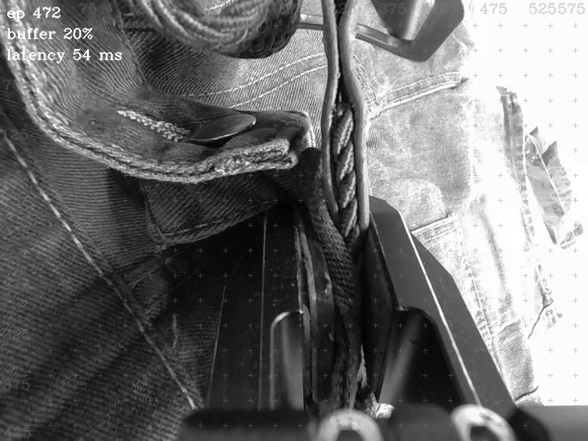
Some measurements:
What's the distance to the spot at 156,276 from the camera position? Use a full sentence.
The spot at 156,276 sits 3.6 in from the camera.
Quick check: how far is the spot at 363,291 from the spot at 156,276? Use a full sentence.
The distance from the spot at 363,291 to the spot at 156,276 is 2.1 in.
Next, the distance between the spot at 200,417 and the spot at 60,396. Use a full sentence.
Measured point to point, the spot at 200,417 and the spot at 60,396 are 1.8 in apart.
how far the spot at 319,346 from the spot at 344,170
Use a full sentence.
The direct distance between the spot at 319,346 and the spot at 344,170 works out to 1.3 in.
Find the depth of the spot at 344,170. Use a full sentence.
The camera is separated from the spot at 344,170 by 2.6 in.
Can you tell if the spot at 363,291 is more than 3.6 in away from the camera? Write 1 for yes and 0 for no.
0
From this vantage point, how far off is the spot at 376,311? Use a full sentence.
The distance between the lens and the spot at 376,311 is 2.5 in.
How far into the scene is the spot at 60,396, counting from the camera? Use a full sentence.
As far as I can tell, the spot at 60,396 is 2.9 in from the camera.
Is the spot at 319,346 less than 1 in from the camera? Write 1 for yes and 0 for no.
0
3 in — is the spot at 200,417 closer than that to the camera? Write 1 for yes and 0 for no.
1
